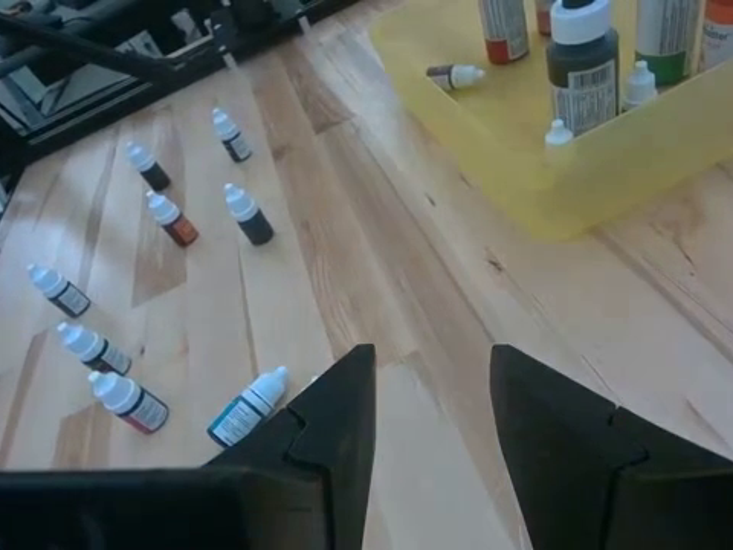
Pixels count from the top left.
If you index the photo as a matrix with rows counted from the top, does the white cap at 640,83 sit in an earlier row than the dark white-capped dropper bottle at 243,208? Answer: Yes.
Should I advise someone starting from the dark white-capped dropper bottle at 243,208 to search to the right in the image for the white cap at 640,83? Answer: Yes.
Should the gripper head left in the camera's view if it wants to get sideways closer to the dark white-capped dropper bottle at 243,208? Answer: Yes.
